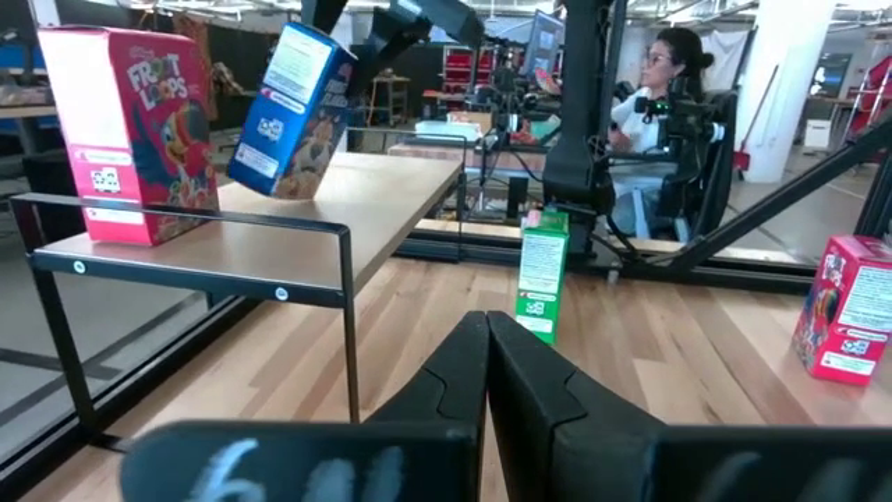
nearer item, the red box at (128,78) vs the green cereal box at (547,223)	the red box
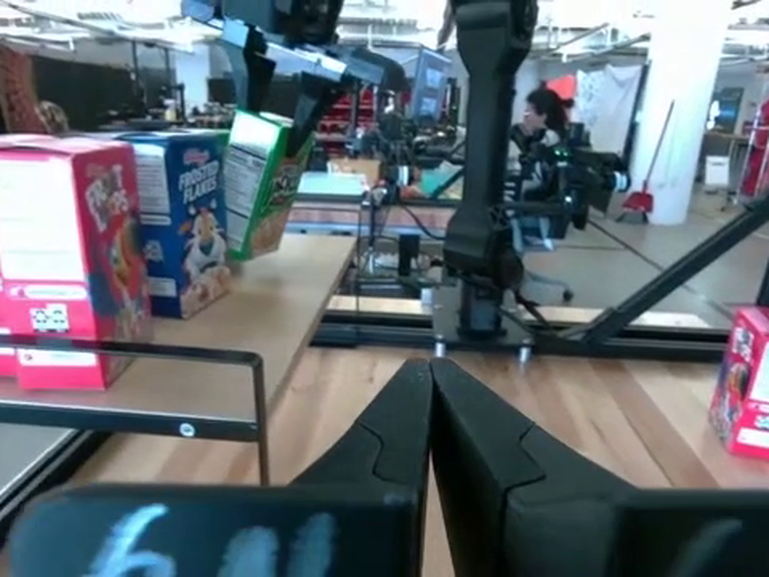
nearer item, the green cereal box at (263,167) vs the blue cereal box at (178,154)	the blue cereal box
